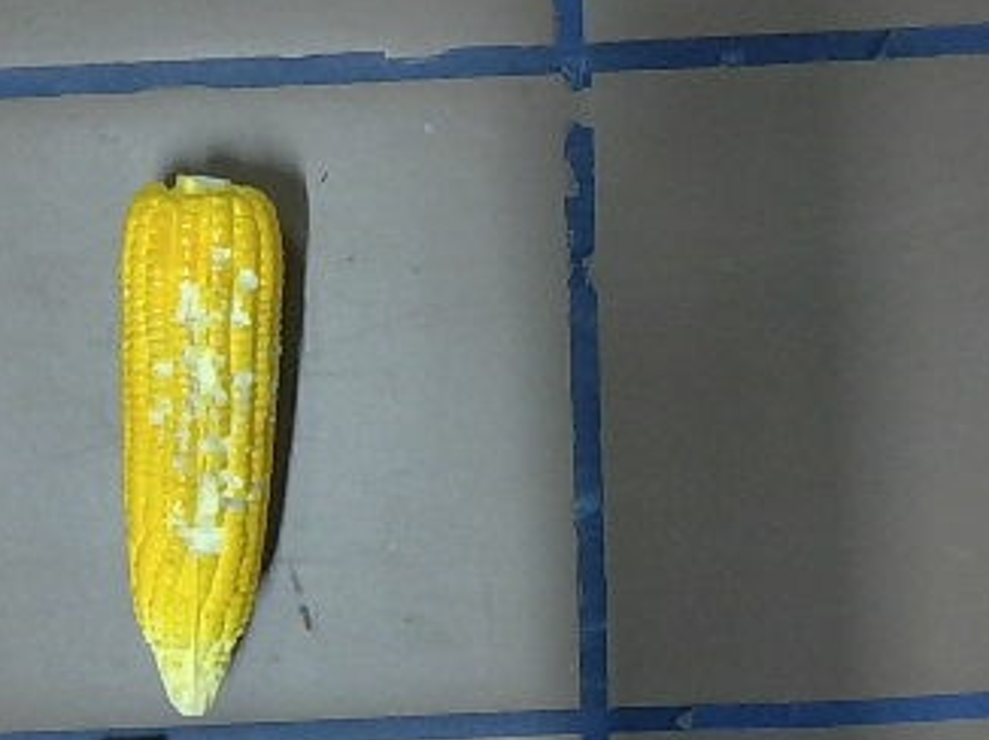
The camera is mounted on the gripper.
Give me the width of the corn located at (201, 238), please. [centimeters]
~4.7 cm
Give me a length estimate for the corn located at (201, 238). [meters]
~0.184 m
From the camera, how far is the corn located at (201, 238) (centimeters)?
~43.7 cm
